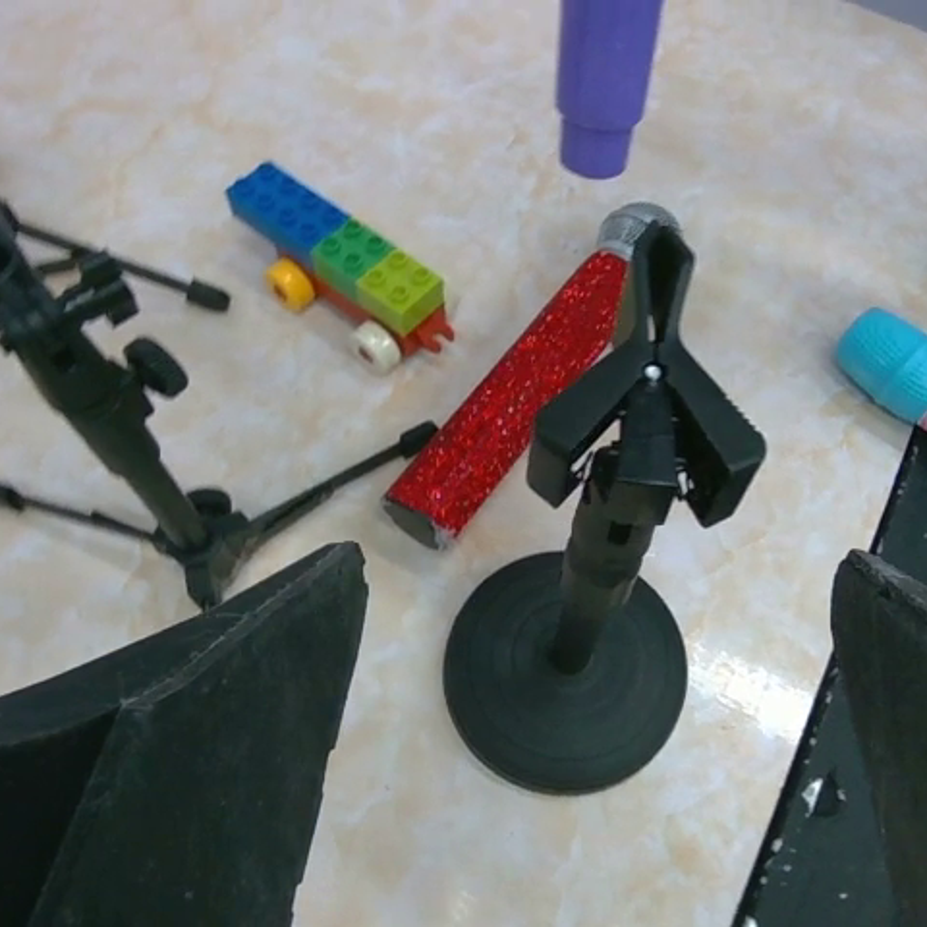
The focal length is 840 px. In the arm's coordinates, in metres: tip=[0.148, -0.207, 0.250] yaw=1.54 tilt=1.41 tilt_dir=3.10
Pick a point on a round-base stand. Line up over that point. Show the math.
Round-base stand: at (566, 732)
Where the gripper would land: (551, 798)
Gap right in the image ~ 0.005 m
Gap up in the image ~ 0.025 m
Image right, in the arm's axes = (cos(yaw), sin(yaw)) = (cos(1.54), sin(1.54)) = (0.031, 1.000)
Image up, in the arm's axes = (-sin(yaw), cos(yaw)) = (-1.000, 0.031)
Move = gap right * image right + gap up * image up = 0.005 * (0.031, 1.000) + 0.025 * (-1.000, 0.031) = (-0.025, 0.006) m
Goal = tip + move = (0.148, -0.207) + (-0.025, 0.006) = (0.123, -0.201) m
Distance to move = sqrt((-0.025)**2 + 0.006**2) = 0.026 m
Lined up before moving (within 0.02 m)? 0.026 >= 0.02, so no
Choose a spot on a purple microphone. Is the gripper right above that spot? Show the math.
Purple microphone: at (589, 95)
Where the gripper would land: (551, 798)
Gap right in the image ~ 0.001 m
Gap up in the image ~ 0.179 m
Image right, in the arm's axes = (cos(yaw), sin(yaw)) = (cos(1.54), sin(1.54)) = (0.031, 1.000)
Image up, in the arm's axes = (-sin(yaw), cos(yaw)) = (-1.000, 0.031)
Move = gap right * image right + gap up * image up = 0.001 * (0.031, 1.000) + 0.179 * (-1.000, 0.031) = (-0.179, 0.007) m
Goal = tip + move = (0.148, -0.207) + (-0.179, 0.007) = (-0.031, -0.200) m
Distance to move = sqrt((-0.179)**2 + 0.007**2) = 0.179 m
Lined up (within 0.02 m)? 0.179 >= 0.02, so no
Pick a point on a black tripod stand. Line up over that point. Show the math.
Black tripod stand: at (566, 667)
Where the gripper would land: (551, 798)
Gap right in the image ~ 0.004 m
Gap up in the image ~ 0.050 m
Image right, in the arm's axes = (cos(yaw), sin(yaw)) = (cos(1.54), sin(1.54)) = (0.031, 1.000)
Image up, in the arm's axes = (-sin(yaw), cos(yaw)) = (-1.000, 0.031)
Move = gap right * image right + gap up * image up = 0.004 * (0.031, 1.000) + 0.050 * (-1.000, 0.031) = (-0.050, 0.006) m
Goal = tip + move = (0.148, -0.207) + (-0.050, 0.006) = (0.098, -0.201) m
Distance to move = sqrt((-0.050)**2 + 0.006**2) = 0.050 m
Lined up before moving (within 0.02 m)? 0.050 >= 0.02, so no
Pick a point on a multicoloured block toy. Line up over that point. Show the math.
Multicoloured block toy: at (344, 265)
Where the gripper would land: (551, 798)
Gap right in the image ~ -0.114 m
Gap up in the image ~ 0.244 m
Image right, in the arm's axes = (cos(yaw), sin(yaw)) = (cos(1.54), sin(1.54)) = (0.031, 1.000)
Image up, in the arm's axes = (-sin(yaw), cos(yaw)) = (-1.000, 0.031)
Move = gap right * image right + gap up * image up = -0.114 * (0.031, 1.000) + 0.244 * (-1.000, 0.031) = (-0.248, -0.106) m
Goal = tip + move = (0.148, -0.207) + (-0.248, -0.106) = (-0.100, -0.313) m
Distance to move = sqrt((-0.248)**2 + (-0.106)**2) = 0.270 m
Lined up before moving (within 0.02 m)? 0.270 >= 0.02, so no
